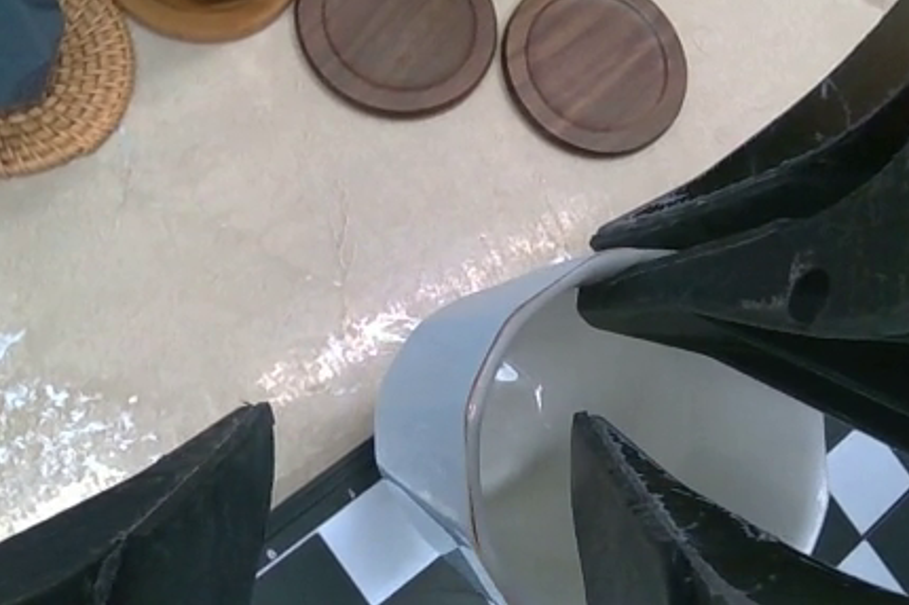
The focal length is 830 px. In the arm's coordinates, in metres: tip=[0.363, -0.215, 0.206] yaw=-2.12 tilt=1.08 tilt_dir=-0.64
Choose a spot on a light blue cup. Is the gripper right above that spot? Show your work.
Light blue cup: pixel (487, 383)
Where the gripper would land: (399, 442)
Error right in the picture ≈ 0.012 m
Error up in the picture ≈ 0.009 m
Picture right, in the arm's axes = (cos(yaw), sin(yaw)) = (cos(-2.12), sin(-2.12)) = (-0.522, -0.853)
Picture up, in the arm's axes = (-sin(yaw), cos(yaw)) = (0.853, -0.522)
Move = error right × picture right + error up × picture up = 0.012 × (-0.522, -0.853) + 0.009 × (0.853, -0.522) = (0.001, -0.015) m
New position = tip + move = (0.363, -0.215) + (0.001, -0.015) = (0.364, -0.230) m
Distance to move = √(0.001² + (-0.015)²) = 0.015 m
Lined up (within 0.02 m)? 0.015 < 0.02, so yes
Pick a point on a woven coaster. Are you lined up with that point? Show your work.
Woven coaster: pixel (83, 106)
Where the gripper would land: (399, 442)
Error right in the picture ≈ -0.115 m
Error up in the picture ≈ 0.140 m
Picture right, in the arm's axes = (cos(yaw), sin(yaw)) = (cos(-2.12), sin(-2.12)) = (-0.522, -0.853)
Picture up, in the arm's axes = (-sin(yaw), cos(yaw)) = (0.853, -0.522)
Move = error right × picture right + error up × picture up = -0.115 × (-0.522, -0.853) + 0.140 × (0.853, -0.522) = (0.179, 0.025) m
New position = tip + move = (0.363, -0.215) + (0.179, 0.025) = (0.542, -0.190) m
Distance to move = √(0.179² + 0.025²) = 0.181 m
Lined up (within 0.02 m)? 0.181 ≥ 0.02, so no
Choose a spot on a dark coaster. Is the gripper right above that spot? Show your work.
Dark coaster: pixel (595, 64)
Where the gripper would land: (399, 442)
Error right in the picture ≈ 0.103 m
Error up in the picture ≈ 0.181 m
Picture right, in the arm's axes = (cos(yaw), sin(yaw)) = (cos(-2.12), sin(-2.12)) = (-0.522, -0.853)
Picture up, in the arm's axes = (-sin(yaw), cos(yaw)) = (0.853, -0.522)
Move = error right × picture right + error up × picture up = 0.103 × (-0.522, -0.853) + 0.181 × (0.853, -0.522) = (0.101, -0.182) m
New position = tip + move = (0.363, -0.215) + (0.101, -0.182) = (0.464, -0.397) m
Distance to move = √(0.101² + (-0.182)²) = 0.208 m
Lined up (within 0.02 m)? 0.208 ≥ 0.02, so no
